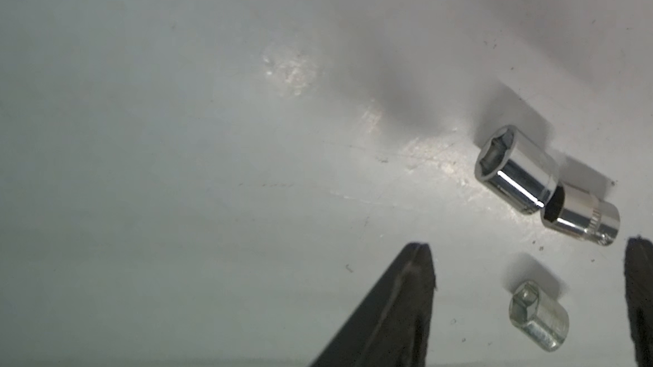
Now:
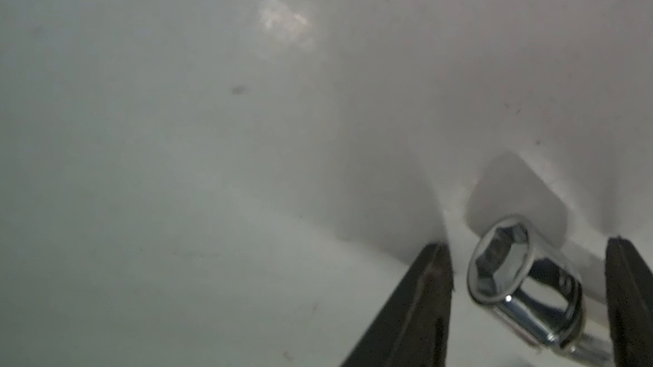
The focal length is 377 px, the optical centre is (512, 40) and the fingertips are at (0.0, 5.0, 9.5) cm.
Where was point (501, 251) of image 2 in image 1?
[498, 153]
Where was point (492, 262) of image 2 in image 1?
[492, 161]
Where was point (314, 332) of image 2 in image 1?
[367, 244]
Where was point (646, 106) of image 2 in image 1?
[585, 31]
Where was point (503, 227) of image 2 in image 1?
[497, 137]
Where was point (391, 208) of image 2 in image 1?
[412, 131]
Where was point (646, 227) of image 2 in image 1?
[604, 129]
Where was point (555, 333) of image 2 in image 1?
[541, 203]
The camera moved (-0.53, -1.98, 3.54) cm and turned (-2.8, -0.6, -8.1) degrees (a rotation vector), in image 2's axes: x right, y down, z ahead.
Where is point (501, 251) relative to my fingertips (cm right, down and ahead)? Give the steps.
Match in image 1: (498, 153)
Lens distortion: small
Without the rotation = (498, 153) rotated by (2.8, 0.6, 8.1) degrees = (488, 130)
Parallax in y = 130 - 251 = -121 px
Pixels from centre = 130 - 40 = 90 px
Depth = (focal length * move down - pixels from centre * move ahead) / parallax = (377 * (-1.98) - 90 * 3.54) / (-121) = (-746.46 - 318.6) / (-121) = -1065.06 / (-121) = 8.8 cm
Right of the camera ~ -0.2 cm
Down from the camera ~ 4.6 cm
Offset = (right, down, depth) - fingertips = (-0.2, 4.6, 8.8) - (0.0, 5.0, 9.5) = (-0.2, -0.4, -0.7) cm
Between the fingers? yes
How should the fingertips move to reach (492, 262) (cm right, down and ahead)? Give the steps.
Match in image 1: (492, 161)
Lens distortion: small
Without the rotation = (492, 161) rotated by (2.8, 0.6, 8.1) degrees = (481, 137)
Parallax in y = 137 - 262 = -125 px
Pixels from centre = 137 - 40 = 97 px
Depth = (focal length * move down - pixels from centre * move ahead) / parallax = (377 * (-1.98) - 97 * 3.54) / (-125) = (-746.46 - 343.38) / (-125) = -1089.84 / (-125) = 8.7 cm
Right of the camera ~ -0.5 cm
Down from the camera ~ 4.8 cm
Offset = (right, down, depth) - fingertips = (-0.5, 4.8, 8.7) - (0.0, 5.0, 9.5) = (-0.5, -0.2, -0.8) cm
Between the fingers? yes
